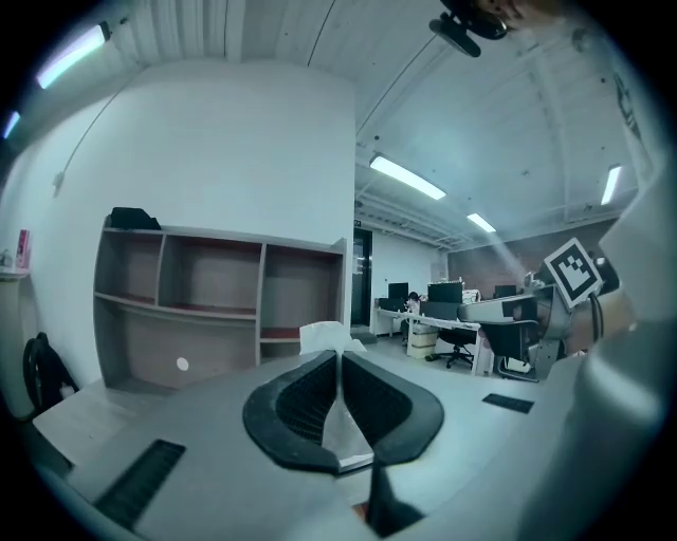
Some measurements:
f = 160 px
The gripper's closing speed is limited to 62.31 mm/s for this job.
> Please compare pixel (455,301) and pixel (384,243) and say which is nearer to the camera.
Pixel (455,301)
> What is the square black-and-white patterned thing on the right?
a fiducial marker
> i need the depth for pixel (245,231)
About 0.53 m
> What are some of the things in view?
gripper, shelf unit, desks, monitors, office chair, ceiling lights
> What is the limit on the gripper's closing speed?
62.31 mm/s
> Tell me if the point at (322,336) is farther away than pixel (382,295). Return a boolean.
False
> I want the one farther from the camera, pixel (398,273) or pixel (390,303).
Pixel (398,273)
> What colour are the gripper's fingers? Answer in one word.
black
